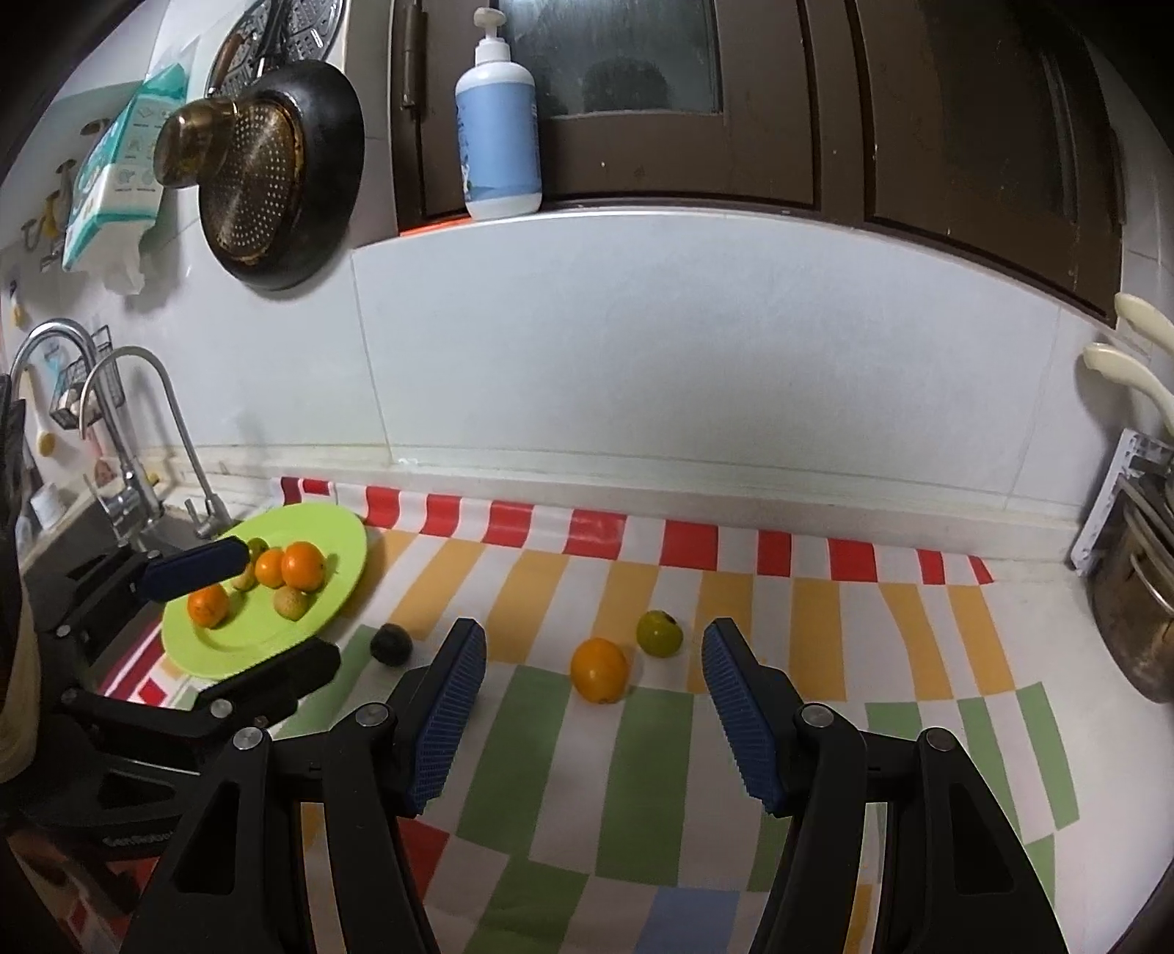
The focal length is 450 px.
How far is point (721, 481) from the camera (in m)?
0.343
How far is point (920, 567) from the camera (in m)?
0.300
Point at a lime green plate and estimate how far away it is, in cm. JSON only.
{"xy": [331, 544], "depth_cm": 35.2}
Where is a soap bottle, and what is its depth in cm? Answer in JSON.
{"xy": [500, 133], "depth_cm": 23.4}
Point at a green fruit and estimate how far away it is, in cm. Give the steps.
Position in the image: (659, 633)
Edge pixels: (635, 634), (683, 634)
Apparent size = 683 - 635 = 48 px
Real size ≈ 2.8 cm
Depth = focal length · real size / apparent size = 450 · 2.8 / 48 = 26.2 cm
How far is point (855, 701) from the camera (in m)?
0.222
